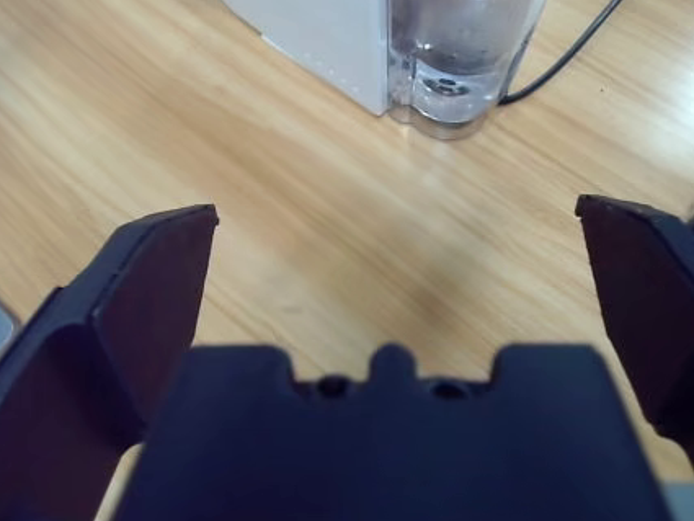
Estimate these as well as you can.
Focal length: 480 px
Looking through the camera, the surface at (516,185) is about 34.8cm away.
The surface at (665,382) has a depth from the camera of 8.5cm.
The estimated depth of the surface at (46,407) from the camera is 7.6cm.
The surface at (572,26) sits 38.2cm from the camera.
